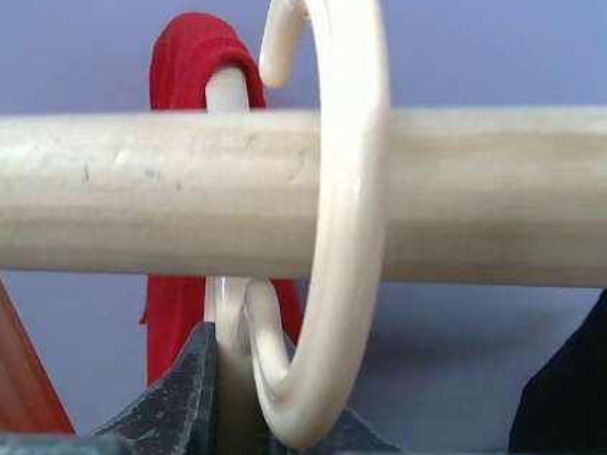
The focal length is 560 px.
Work out how far the spot at (524, 350) is from the camera's viewpoint. Reply in plain English.
In camera coordinates, the spot at (524, 350) has a depth of 22.5 inches.
Which one is more distant from the lens: the spot at (452, 293) or the spot at (236, 343)? Reply in plain English.
Between the spot at (452, 293) and the spot at (236, 343), the greater distance from the camera belongs to the spot at (452, 293).
How far away from the viewer does the spot at (398, 348) sit? Reply in plain English.
The distance between the camera and the spot at (398, 348) comes out to 21.3 inches.
